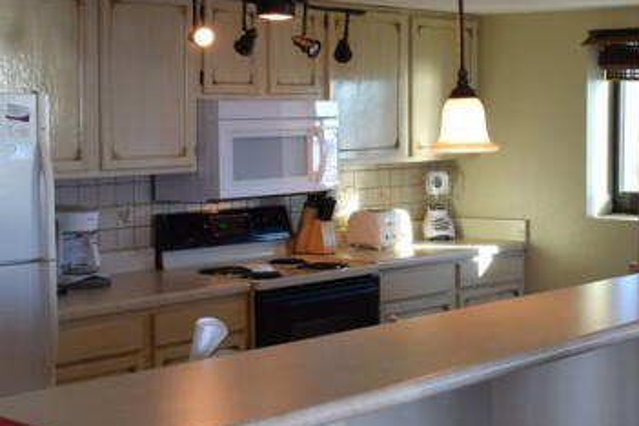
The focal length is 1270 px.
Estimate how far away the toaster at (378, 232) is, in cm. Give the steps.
Endpoints: (344, 231), (413, 231)
Actual size ≈ 31.3 cm
Size in pixels = 413 - 344 = 69 px
Distance = focal length * actual size / size in pixels = 1270 * 31.3 / 69 = 576.1 cm
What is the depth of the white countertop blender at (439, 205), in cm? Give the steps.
Endpoints: (437, 169), (439, 241)
Actual size ≈ 36.3 cm
Size in pixels = sqrt((439 - 437)^2 + (241 - 169)^2) = 72 px
Distance = focal length * actual size / size in pixels = 1270 * 36.3 / 72 = 640.3 cm
